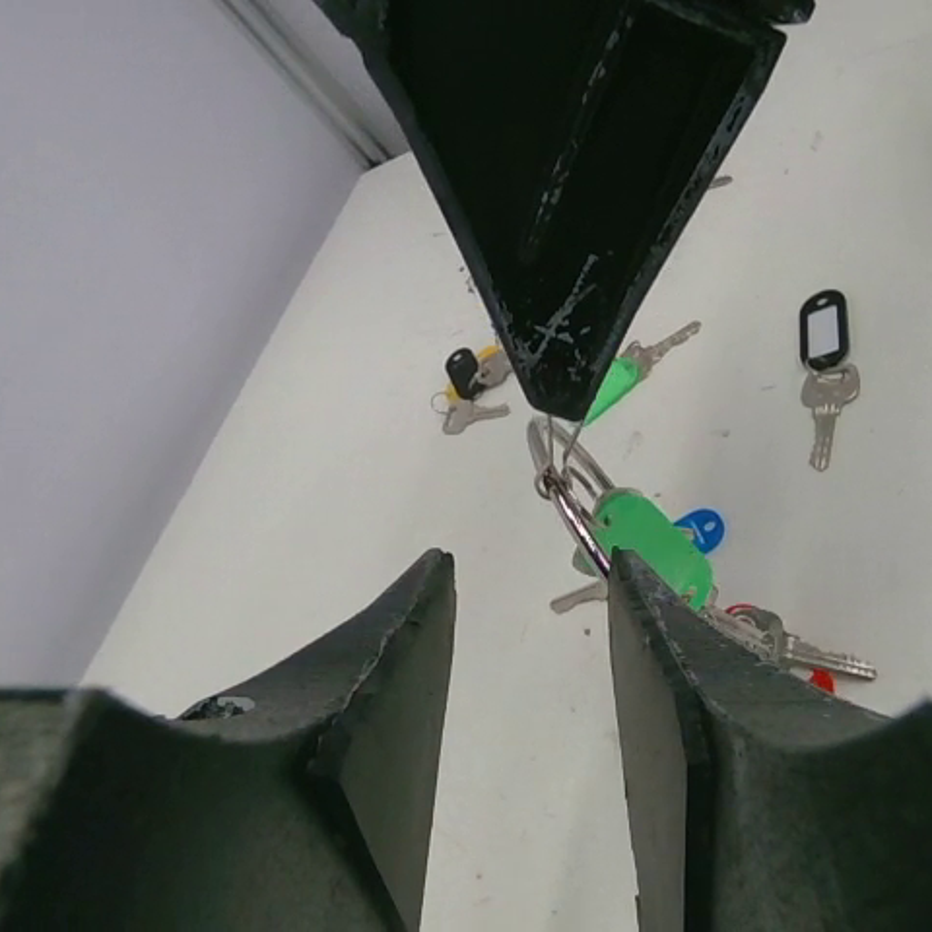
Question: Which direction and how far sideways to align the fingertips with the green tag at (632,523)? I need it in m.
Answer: 0.022m to the right.

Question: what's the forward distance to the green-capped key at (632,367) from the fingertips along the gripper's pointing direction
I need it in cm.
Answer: About 22.9cm along the axis.

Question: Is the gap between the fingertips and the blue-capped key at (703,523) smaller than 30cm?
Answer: Yes.

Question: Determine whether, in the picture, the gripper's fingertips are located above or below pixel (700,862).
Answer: The gripper's fingertips appear above pixel (700,862) in the picture.

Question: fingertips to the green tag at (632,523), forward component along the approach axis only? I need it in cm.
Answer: About 2.3cm, forward only.

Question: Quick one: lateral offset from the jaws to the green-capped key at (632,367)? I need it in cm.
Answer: Roughly 5.0cm to the right.

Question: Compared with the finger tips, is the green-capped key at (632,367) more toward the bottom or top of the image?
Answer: The green-capped key at (632,367) is closer to the top edge than the finger tips.

